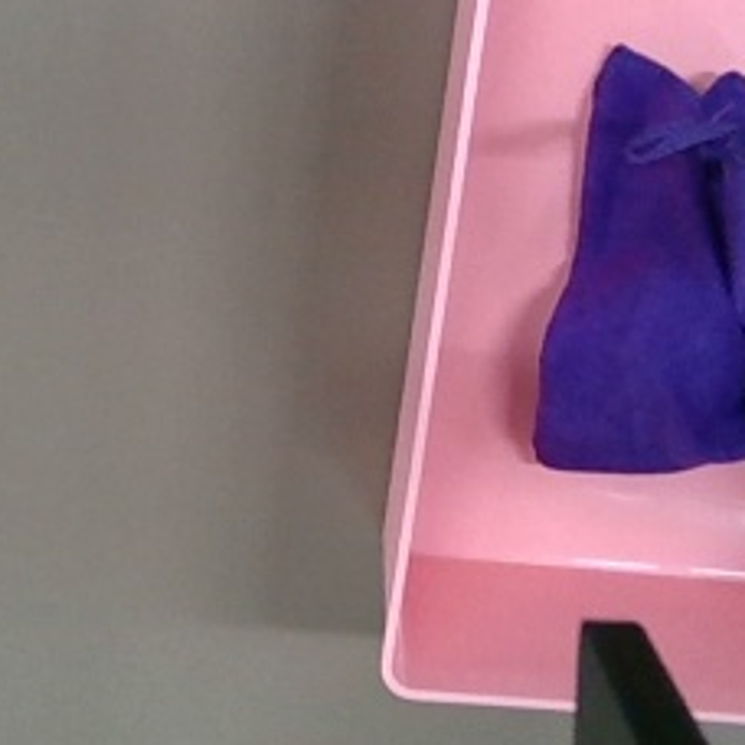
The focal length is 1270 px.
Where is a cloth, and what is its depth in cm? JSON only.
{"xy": [674, 282], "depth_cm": 53.7}
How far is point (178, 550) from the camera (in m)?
0.600
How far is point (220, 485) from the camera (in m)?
0.593
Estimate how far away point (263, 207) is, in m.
0.563
